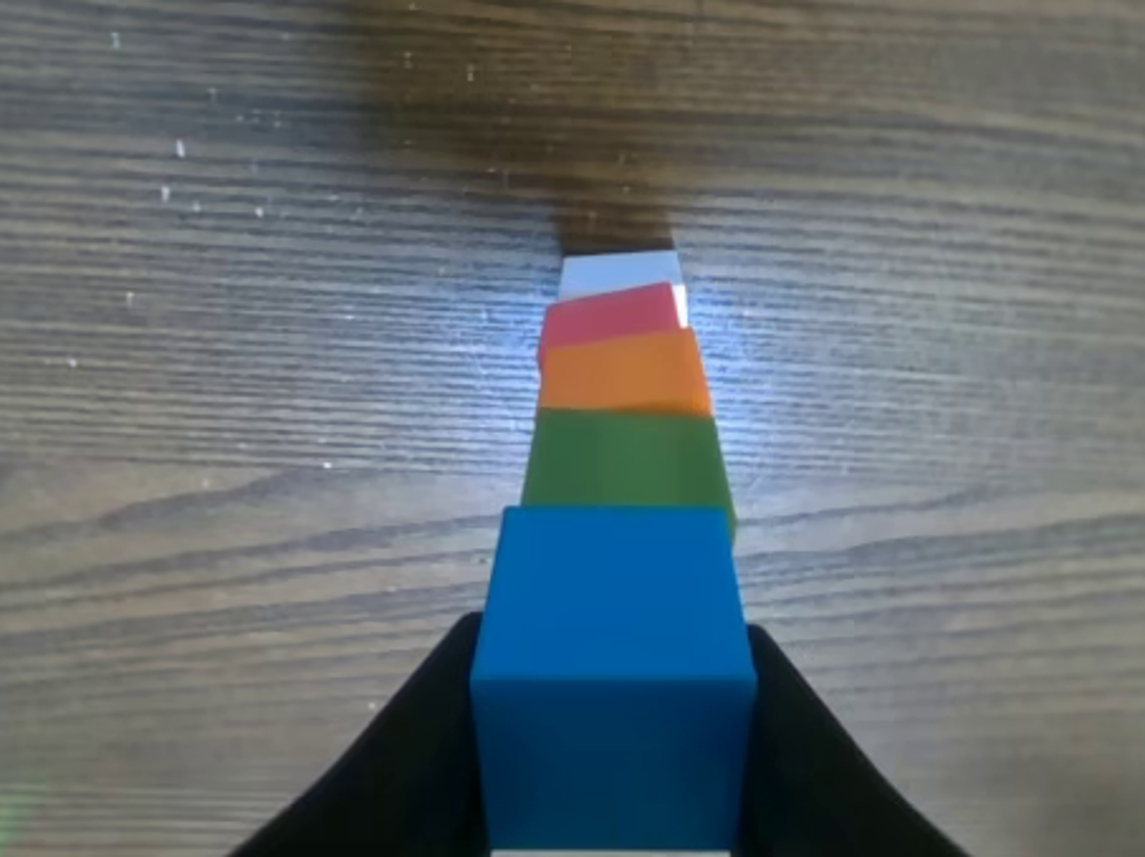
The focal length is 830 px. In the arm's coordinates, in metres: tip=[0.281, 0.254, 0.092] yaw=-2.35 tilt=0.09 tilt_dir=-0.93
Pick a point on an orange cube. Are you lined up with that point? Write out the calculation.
Orange cube: pixel (638, 372)
Going straight down, the gripper lands at: (610, 669)
Gap right in the image ≈ 0.004 m
Gap up in the image ≈ 0.023 m
Image right, in the arm's axes = (cos(yaw), sin(yaw)) = (cos(-2.35), sin(-2.35)) = (-0.703, -0.711)
Image up, in the arm's axes = (-sin(yaw), cos(yaw)) = (0.711, -0.703)
Move = gap right × image right + gap up × image up = 0.004 × (-0.703, -0.711) + 0.023 × (0.711, -0.703) = (0.014, -0.019) m
Target = tip + move = (0.281, 0.254) + (0.014, -0.019) = (0.295, 0.235) m
Distance to move = √(0.014² + (-0.019)²) = 0.024 m
Lined up (within 0.02 m)? 0.024 ≥ 0.02, so no
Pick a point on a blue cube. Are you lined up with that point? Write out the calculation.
Blue cube: pixel (615, 681)
Going straight down, the gripper lands at: (610, 669)
Gap right in the image ≈ 0.000 m
Gap up in the image ≈ 0.014 m
Image right, in the arm's axes = (cos(yaw), sin(yaw)) = (cos(-2.35), sin(-2.35)) = (-0.703, -0.711)
Image up, in the arm's axes = (-sin(yaw), cos(yaw)) = (0.711, -0.703)
Move = gap right × image right + gap up × image up = 0.000 × (-0.703, -0.711) + 0.014 × (0.711, -0.703) = (0.010, -0.010) m
Target = tip + move = (0.281, 0.254) + (0.010, -0.010) = (0.291, 0.244) m
Distance to move = √(0.010² + (-0.010)²) = 0.014 m
Lined up (within 0.02 m)? 0.014 < 0.02, so yes
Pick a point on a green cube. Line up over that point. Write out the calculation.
Green cube: pixel (615, 458)
Going straight down, the gripper lands at: (610, 669)
Gap right in the image ≈ 0.000 m
Gap up in the image ≈ 0.018 m
Image right, in the arm's axes = (cos(yaw), sin(yaw)) = (cos(-2.35), sin(-2.35)) = (-0.703, -0.711)
Image up, in the arm's axes = (-sin(yaw), cos(yaw)) = (0.711, -0.703)
Move = gap right × image right + gap up × image up = 0.000 × (-0.703, -0.711) + 0.018 × (0.711, -0.703) = (0.013, -0.013) m
Target = tip + move = (0.281, 0.254) + (0.013, -0.013) = (0.294, 0.241) m
Distance to move = √(0.013² + (-0.013)²) = 0.018 m
Lined up before moving (within 0.02 m)? 0.018 < 0.02, so yes
